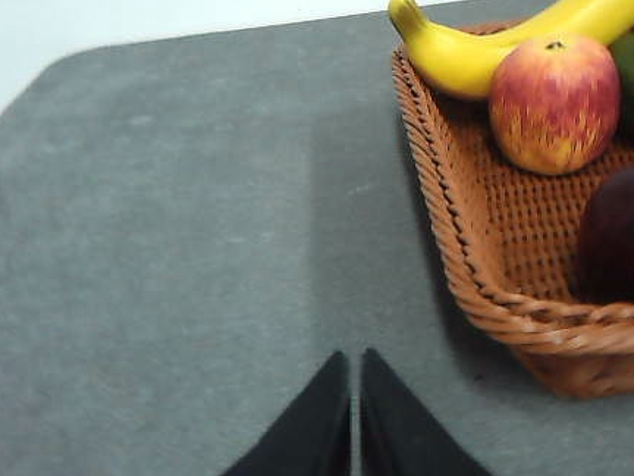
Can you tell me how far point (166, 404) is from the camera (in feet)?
0.931

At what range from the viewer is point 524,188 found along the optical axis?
1.187ft

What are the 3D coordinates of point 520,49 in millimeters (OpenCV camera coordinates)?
(112, -104, 358)

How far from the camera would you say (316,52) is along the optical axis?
2.034 feet

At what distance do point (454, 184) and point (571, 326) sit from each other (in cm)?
9.0

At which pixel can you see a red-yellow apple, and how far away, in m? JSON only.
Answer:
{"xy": [554, 103], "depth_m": 0.332}

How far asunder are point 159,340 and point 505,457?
16.3 centimetres

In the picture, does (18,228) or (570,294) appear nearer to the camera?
(570,294)

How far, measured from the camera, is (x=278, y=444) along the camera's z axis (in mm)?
90

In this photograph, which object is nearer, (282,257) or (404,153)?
(282,257)

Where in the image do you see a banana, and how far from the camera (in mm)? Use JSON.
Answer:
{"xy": [565, 8], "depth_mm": 393}

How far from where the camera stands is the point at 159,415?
0.280 meters

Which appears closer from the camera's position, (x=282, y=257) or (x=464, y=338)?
(x=464, y=338)

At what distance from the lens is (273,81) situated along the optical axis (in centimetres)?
56.8

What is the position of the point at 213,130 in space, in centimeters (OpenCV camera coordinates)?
(-7.7, -8.1, 50.3)

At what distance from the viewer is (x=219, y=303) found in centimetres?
33.3

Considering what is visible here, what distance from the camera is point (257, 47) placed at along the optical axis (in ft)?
2.129

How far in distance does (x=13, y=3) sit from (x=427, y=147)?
21.70 inches

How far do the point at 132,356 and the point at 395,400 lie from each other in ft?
0.762

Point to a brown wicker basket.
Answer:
(492,254)
